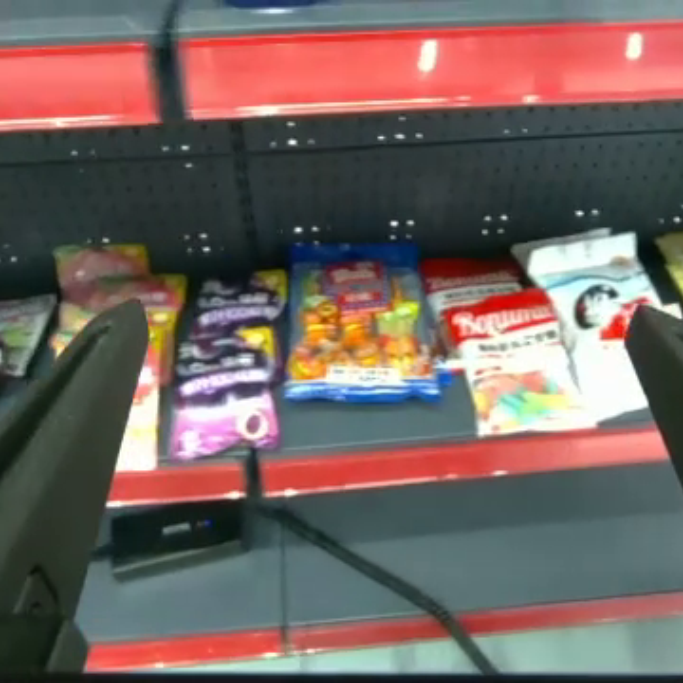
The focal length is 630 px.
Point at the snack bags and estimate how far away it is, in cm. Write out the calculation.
Position in the image: (346, 325)
Edge pixels: (291, 322), (425, 322)
Apparent size = 425 - 291 = 134 px
True size ≈ 15.0 cm
Depth = focal length × true size / apparent size = 630 × 15.0 / 134 = 70.5 cm
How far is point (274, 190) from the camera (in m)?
0.728
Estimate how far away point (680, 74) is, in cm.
34.2
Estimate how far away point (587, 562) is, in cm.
94.9
